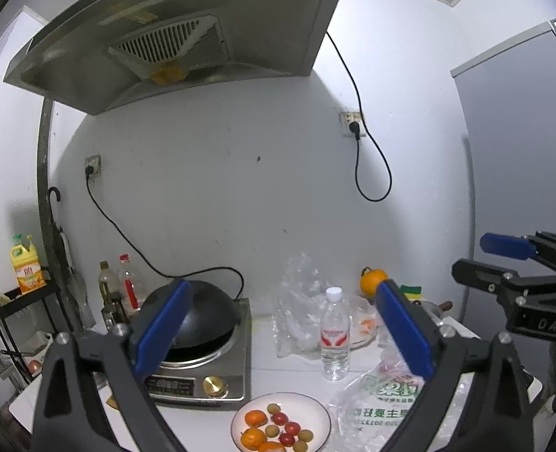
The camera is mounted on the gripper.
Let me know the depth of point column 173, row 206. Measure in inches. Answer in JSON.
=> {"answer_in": 28.8}
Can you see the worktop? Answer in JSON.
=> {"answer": true}
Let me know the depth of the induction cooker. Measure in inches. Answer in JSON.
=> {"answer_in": 15.6}
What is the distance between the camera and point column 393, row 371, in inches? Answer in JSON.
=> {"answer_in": 14.5}
